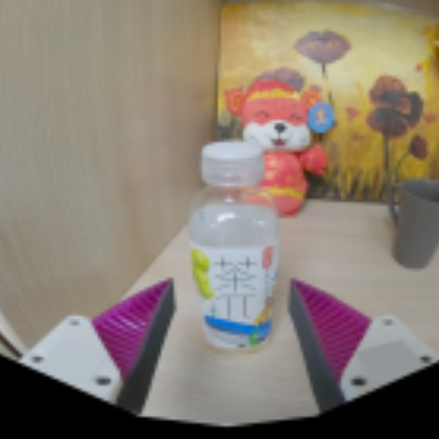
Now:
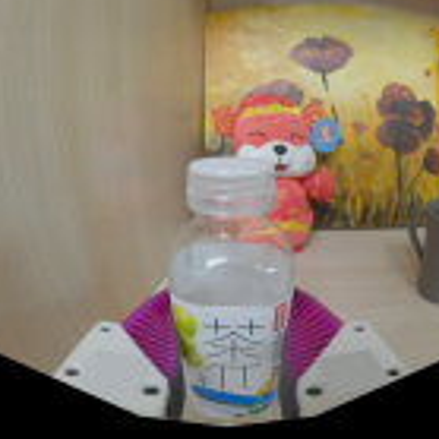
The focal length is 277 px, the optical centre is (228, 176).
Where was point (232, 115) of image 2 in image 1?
[241, 97]
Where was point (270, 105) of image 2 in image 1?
[273, 90]
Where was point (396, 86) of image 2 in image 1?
[388, 78]
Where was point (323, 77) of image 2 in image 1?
[323, 67]
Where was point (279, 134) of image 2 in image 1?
[280, 114]
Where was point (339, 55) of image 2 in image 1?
[338, 48]
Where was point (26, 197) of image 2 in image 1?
[84, 157]
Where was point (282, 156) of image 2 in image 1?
[282, 133]
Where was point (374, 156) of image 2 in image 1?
[364, 138]
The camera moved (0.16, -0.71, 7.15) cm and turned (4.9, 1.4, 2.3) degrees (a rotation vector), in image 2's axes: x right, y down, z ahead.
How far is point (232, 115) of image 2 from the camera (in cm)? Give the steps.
Match in image 1: (241, 97)
Lens distortion: small
Corrected for the turn = (241, 97) rotated by (-4.9, -1.4, -2.3) degrees = (231, 122)
Shift in y = 122 - 115 = 7 px, too small to triangulate
Depth ≈ 37.7 cm
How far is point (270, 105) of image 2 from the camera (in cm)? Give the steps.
Match in image 1: (273, 90)
Lens distortion: small
Corrected for the turn = (273, 90) rotated by (-4.9, -1.4, -2.3) degrees = (262, 114)
Shift in y = 114 - 105 = 9 px, too small to triangulate
Depth ≈ 36.6 cm
